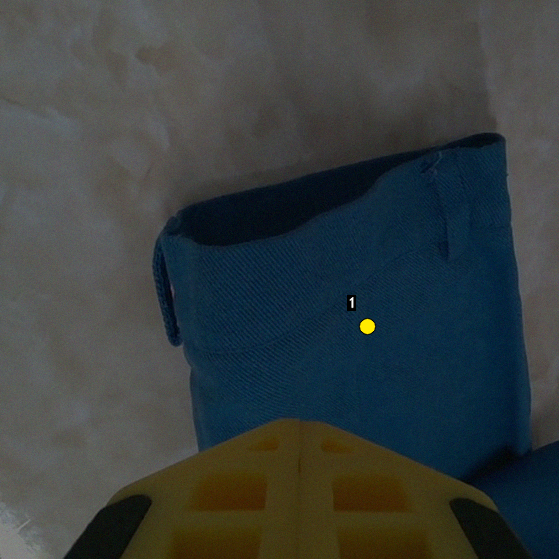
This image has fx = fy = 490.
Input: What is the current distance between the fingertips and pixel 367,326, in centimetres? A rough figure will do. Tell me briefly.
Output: Pixel 367,326 is located 12 centimetres from the end effector's fingertips.
